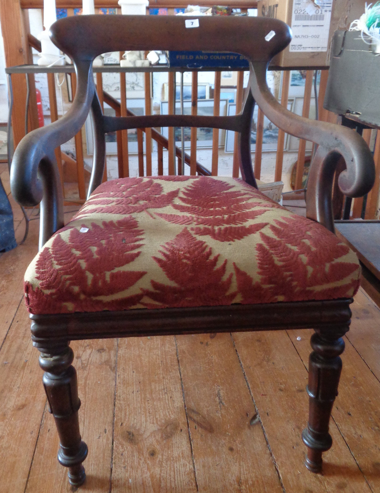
[INFO] real distance the mahogany elbow chair located at (186, 229) to the red fire extinguisher located at (39, 108): 313.6 centimetres
[INFO] nearest to cam (the wooden handrail located at (131, 113)|the red fire extinguisher): the wooden handrail
[INFO] farther from viewpoint the surface at (157, 313) vs the surface at (268, 165): the surface at (268, 165)
[INFO] the mahogany elbow chair camera range: 107.0 centimetres
